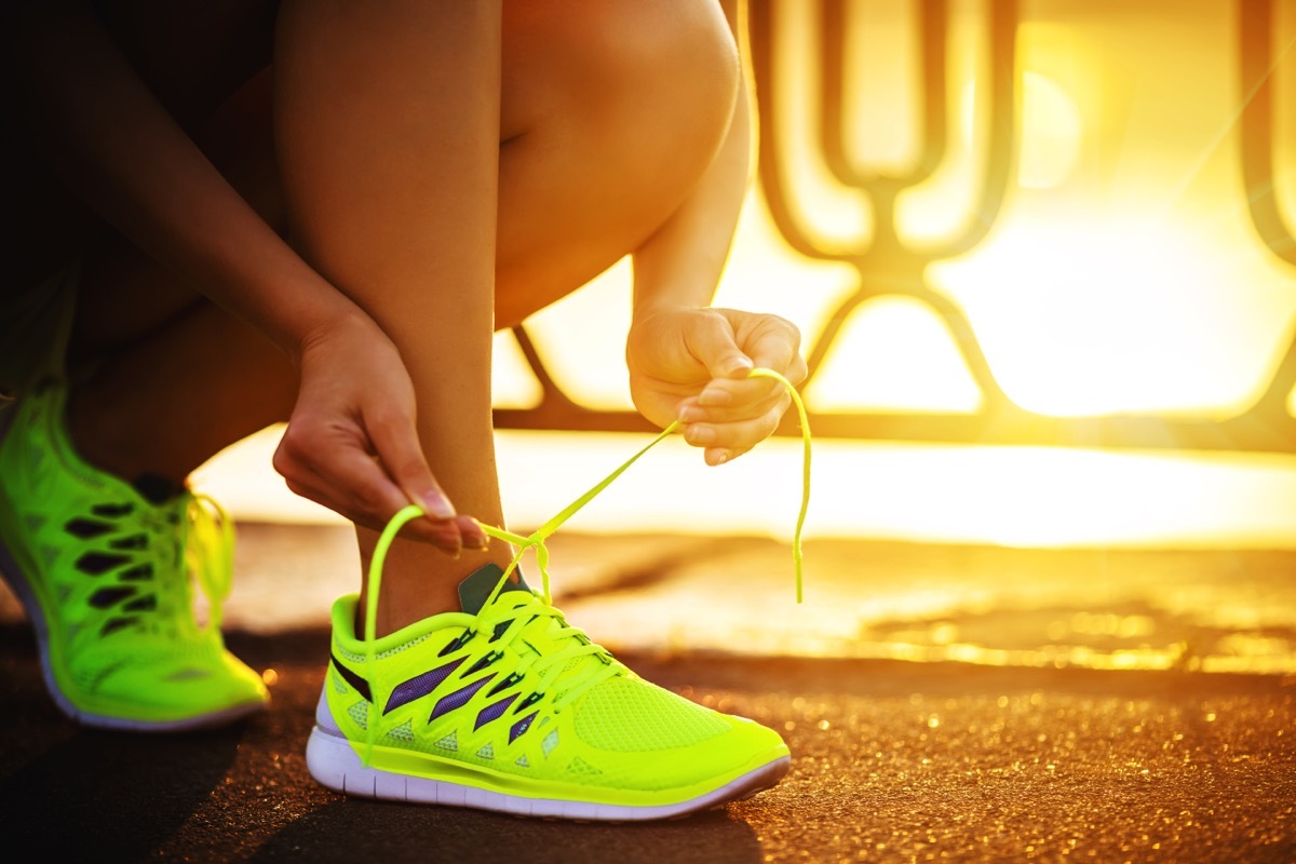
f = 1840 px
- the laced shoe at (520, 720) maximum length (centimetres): 26.2
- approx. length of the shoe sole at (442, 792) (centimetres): 25.5
